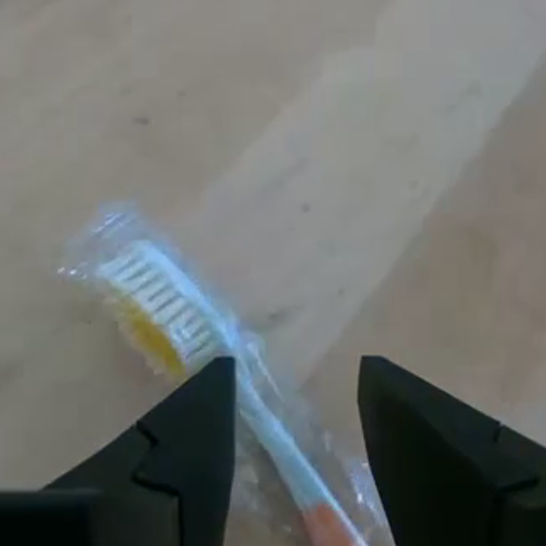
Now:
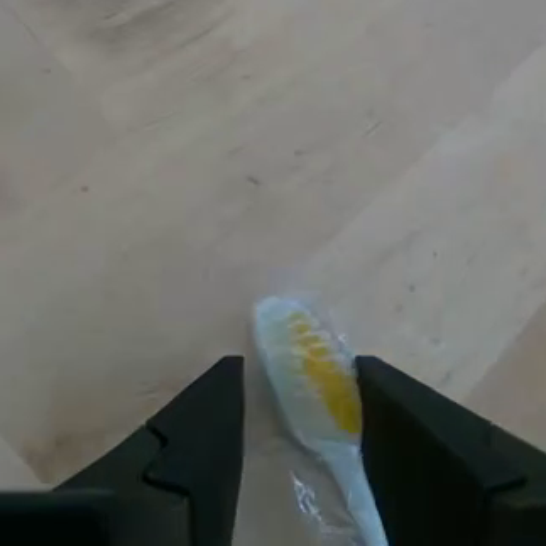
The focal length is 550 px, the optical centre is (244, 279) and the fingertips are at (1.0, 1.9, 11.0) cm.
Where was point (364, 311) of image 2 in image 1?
[259, 233]
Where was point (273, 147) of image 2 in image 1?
[155, 90]
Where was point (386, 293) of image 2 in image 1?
[279, 215]
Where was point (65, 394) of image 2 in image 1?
out of view
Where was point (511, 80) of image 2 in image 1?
[381, 17]
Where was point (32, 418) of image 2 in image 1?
out of view
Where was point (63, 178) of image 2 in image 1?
out of view
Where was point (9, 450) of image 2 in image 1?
out of view
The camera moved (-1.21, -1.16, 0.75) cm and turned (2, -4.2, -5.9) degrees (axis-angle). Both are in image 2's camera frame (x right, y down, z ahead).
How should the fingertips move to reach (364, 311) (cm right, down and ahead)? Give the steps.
In image 1: (259, 233)
Lens distortion: small
Without the rotation = (259, 233) rotated by (-2, 4.2, 5.9) degrees = (303, 256)
Disparity in x = 303 - 364 = -61 px
Pixels from centre = 303 - 244 = 59 px
Depth = (focal length * move right - pixels from centre * move ahead) / disparity = (550 * (-1.21) - 59 * 0.75) / (-61) = (-665.5 - 44.25) / (-61) = -709.75 / (-61) = 11.6 cm
Right of the camera = (x - centre x) * depth / focal length = (364 - 244) * 11.6 / 550 = 2.5 cm
Down from the camera = (y - centre y) * depth / focal length = (311 - 279) * 11.6 / 550 = 0.7 cm
Offset = (right, down, depth) - fingertips = (2.5, 0.7, 11.6) - (1.0, 1.9, 11.0) = (1.5, -1.2, 0.6) cm
If I closed now, would that point be between the fingertips? maybe
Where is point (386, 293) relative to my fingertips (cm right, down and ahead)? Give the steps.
In image 1: (279, 215)
Lens distortion: small
Without the rotation = (279, 215) rotated by (-2, 4.2, 5.9) degrees = (325, 240)
Disparity in x = 325 - 386 = -61 px
Pixels from centre = 325 - 244 = 81 px
Depth = (focal length * move right - pixels from centre * move ahead) / disparity = (550 * (-1.21) - 81 * 0.75) / (-61) = (-665.5 - 60.75) / (-61) = -726.25 / (-61) = 11.9 cm
Right of the camera = (x - centre x) * depth / focal length = (386 - 244) * 11.9 / 550 = 3.1 cm
Down from the camera = (y - centre y) * depth / focal length = (293 - 279) * 11.9 / 550 = 0.3 cm
Offset = (right, down, depth) - fingertips = (3.1, 0.3, 11.9) - (1.0, 1.9, 11.0) = (2.1, -1.6, 0.9) cm
If I closed now, would that point be between the fingertips? maybe
